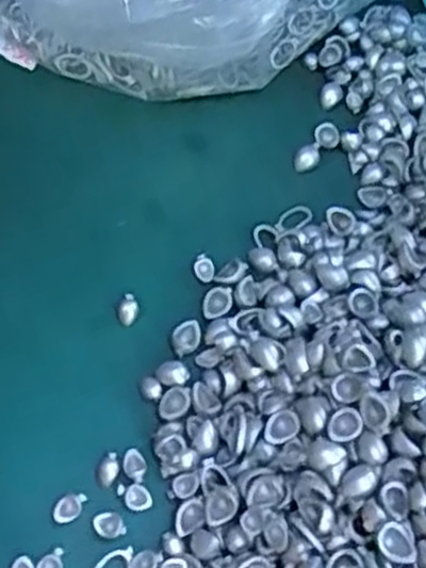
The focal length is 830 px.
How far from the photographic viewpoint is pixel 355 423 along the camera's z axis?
27.8cm

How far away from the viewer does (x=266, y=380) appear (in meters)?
0.29

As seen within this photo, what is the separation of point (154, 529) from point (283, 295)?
9.3 centimetres

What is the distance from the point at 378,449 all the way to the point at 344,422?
0.01m

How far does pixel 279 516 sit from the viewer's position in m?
0.27

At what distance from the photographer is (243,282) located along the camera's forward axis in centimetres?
31.5

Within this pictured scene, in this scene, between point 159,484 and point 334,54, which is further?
point 334,54

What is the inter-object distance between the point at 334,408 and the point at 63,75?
185mm

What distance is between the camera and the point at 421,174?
1.095 ft

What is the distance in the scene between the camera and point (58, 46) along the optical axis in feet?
1.12

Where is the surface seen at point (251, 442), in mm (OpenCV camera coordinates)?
(13, 53, 285)

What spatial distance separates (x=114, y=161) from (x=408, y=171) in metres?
0.12

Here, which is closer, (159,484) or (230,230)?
(159,484)

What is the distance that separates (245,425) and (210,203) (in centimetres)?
9.6

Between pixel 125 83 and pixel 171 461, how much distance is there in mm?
161

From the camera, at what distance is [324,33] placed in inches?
14.29

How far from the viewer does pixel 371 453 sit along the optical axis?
275 millimetres

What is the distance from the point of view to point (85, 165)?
33.8 centimetres

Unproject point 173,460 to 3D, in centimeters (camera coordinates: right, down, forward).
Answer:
(-1.3, 5.9, 28.5)

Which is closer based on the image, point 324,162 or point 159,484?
point 159,484

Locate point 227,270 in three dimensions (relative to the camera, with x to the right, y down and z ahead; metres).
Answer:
(0.005, -0.006, 0.316)
